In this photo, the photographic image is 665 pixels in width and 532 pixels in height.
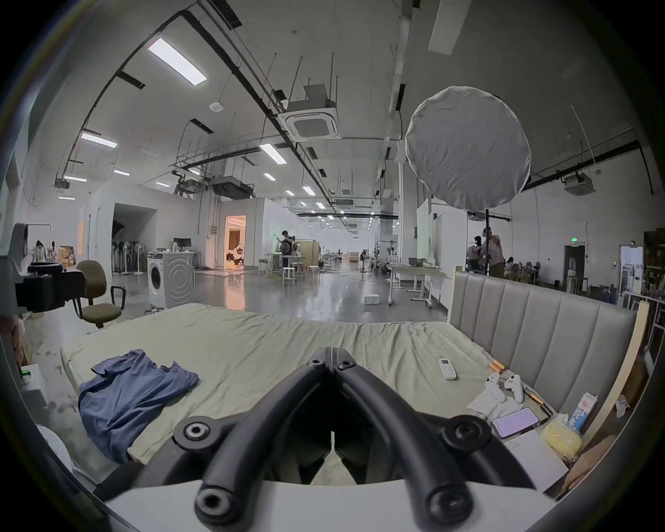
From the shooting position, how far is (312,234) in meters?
7.70

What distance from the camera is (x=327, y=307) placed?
3255 millimetres

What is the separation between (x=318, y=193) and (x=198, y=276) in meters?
5.67

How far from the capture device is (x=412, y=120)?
0.95m

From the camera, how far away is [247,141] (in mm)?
5469

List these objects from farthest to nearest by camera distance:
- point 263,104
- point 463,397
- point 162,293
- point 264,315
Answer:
point 263,104
point 162,293
point 264,315
point 463,397

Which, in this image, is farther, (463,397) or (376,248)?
(376,248)

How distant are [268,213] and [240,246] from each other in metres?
1.74

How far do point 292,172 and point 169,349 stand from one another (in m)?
7.94

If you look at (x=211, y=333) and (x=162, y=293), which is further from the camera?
(x=162, y=293)

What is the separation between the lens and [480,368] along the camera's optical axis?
576 millimetres

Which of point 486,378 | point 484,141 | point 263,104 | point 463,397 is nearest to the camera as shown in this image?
point 463,397

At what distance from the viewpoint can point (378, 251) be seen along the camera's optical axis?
7275 mm

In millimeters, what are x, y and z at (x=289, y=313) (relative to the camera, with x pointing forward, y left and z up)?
(2816, 649, -709)

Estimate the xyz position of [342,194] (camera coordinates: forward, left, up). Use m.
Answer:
(8.152, -0.415, 3.121)

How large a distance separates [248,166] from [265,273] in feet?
14.61

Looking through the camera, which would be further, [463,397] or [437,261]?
[437,261]

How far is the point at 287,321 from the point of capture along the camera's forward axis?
3.825ft

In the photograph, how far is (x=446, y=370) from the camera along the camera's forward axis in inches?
23.81

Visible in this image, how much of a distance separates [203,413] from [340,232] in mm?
7466

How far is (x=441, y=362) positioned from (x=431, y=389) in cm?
19.2

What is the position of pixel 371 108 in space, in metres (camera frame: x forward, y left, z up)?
(4.314, -1.099, 4.441)

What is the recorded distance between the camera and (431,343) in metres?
0.86
